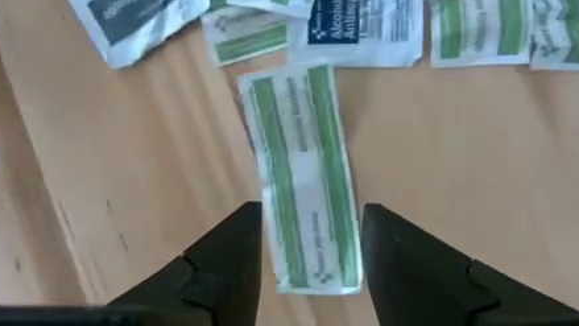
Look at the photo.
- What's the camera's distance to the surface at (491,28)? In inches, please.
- The camera is 6.0 in from the surface at (491,28).
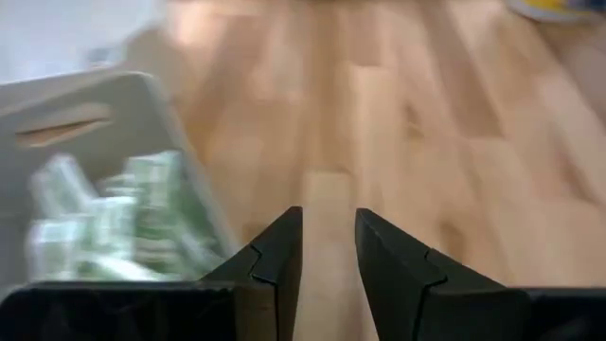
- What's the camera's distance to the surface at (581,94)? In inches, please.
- The camera is 11.8 in from the surface at (581,94).
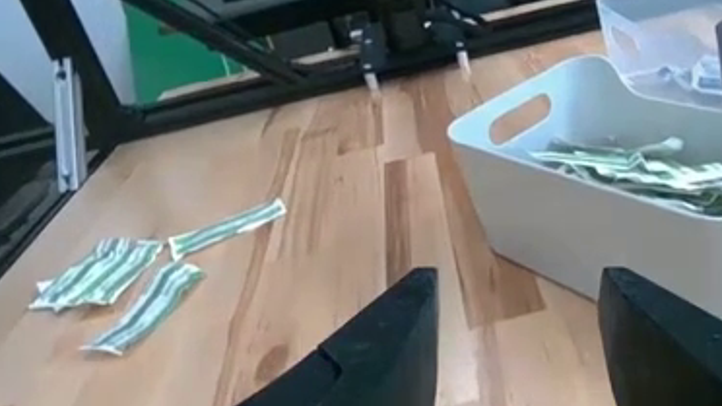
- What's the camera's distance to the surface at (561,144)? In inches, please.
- The camera is 16.7 in from the surface at (561,144).
